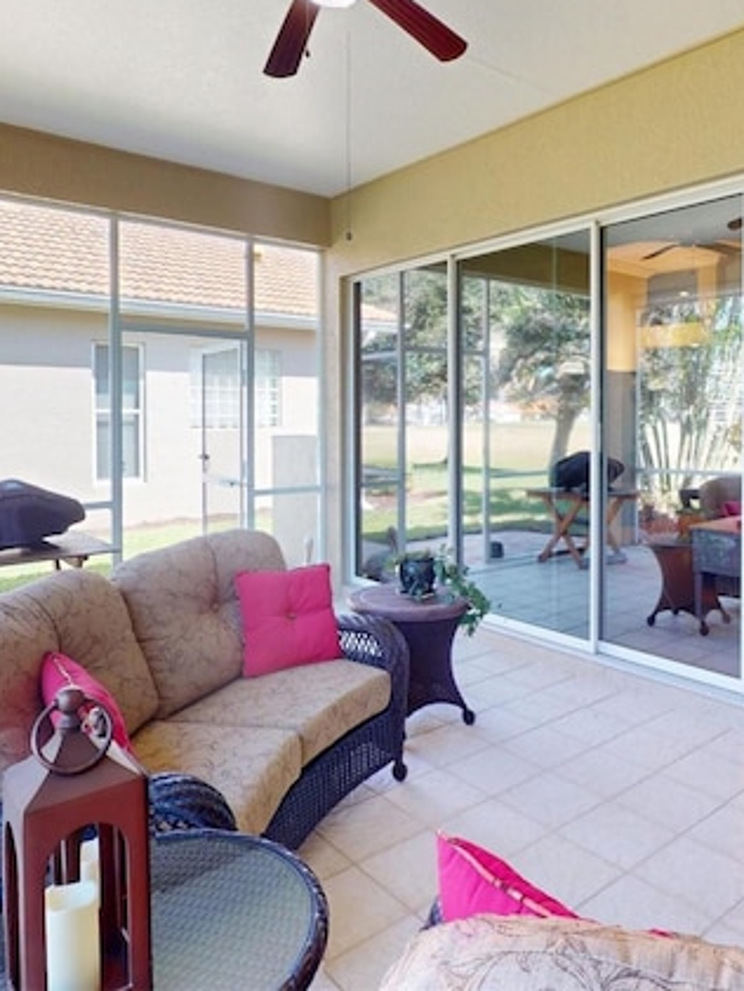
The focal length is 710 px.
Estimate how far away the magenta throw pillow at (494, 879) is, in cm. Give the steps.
Opposite edges: (437, 915), (575, 913)
True span ~ 16.2 cm
Span in the image = sqrt((575 - 437)**2 + (915 - 913)**2) = 138 px
Distance from the camera = focal length * true span / span in the image = 710 * 16.2 / 138 = 83.3 cm
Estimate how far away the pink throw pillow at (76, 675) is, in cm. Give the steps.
Opposite edges: (47, 653), (128, 751)
True span ~ 33.1 cm
Span in the image = sqrt((128 - 47)**2 + (751 - 653)**2) = 127 px
Distance from the camera = focal length * true span / span in the image = 710 * 33.1 / 127 = 185.0 cm
